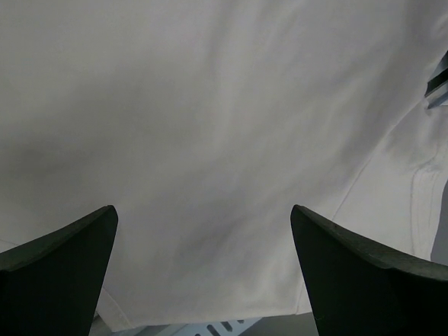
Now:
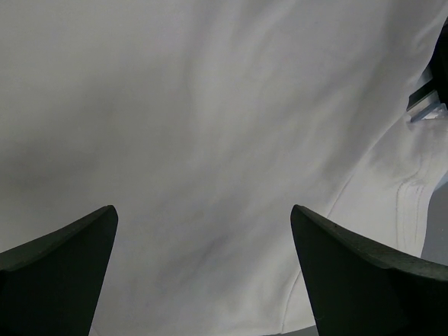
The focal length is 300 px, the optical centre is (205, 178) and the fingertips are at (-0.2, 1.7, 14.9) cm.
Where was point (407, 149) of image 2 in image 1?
[424, 135]
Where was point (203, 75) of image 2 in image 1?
[224, 59]
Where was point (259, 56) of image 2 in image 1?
[280, 41]
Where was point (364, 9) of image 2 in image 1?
out of view
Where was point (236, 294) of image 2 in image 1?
[253, 274]
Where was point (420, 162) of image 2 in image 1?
[436, 148]
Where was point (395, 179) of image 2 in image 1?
[411, 165]
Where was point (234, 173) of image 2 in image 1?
[251, 157]
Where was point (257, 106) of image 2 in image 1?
[277, 91]
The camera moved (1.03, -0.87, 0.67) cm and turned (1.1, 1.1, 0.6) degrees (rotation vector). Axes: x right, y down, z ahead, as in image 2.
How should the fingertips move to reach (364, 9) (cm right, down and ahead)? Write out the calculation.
In image 1: out of view, so can't triangulate
Depth: about 19.9 cm
Right of the camera: about 10.7 cm
Down from the camera: about -11.4 cm
Offset = (right, down, depth) - fingertips = (10.7, -11.4, 19.9) - (-0.2, 1.7, 14.9) = (10.9, -13.1, 5.0) cm
Between the fingers? no
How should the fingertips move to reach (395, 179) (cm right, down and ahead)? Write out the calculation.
In image 1: (411, 165)
Lens distortion: small, but there's too little parallax to triangulate reliably
Depth: about 23.3 cm
Right of the camera = (x - centre x) * depth / focal length = (395 - 205) * 23.3 / 300 = 14.8 cm
Down from the camera = (y - centre y) * depth / focal length = (179 - 178) * 23.3 / 300 = 0.1 cm
Offset = (right, down, depth) - fingertips = (14.8, 0.1, 23.3) - (-0.2, 1.7, 14.9) = (15.0, -1.6, 8.4) cm
Between the fingers? no
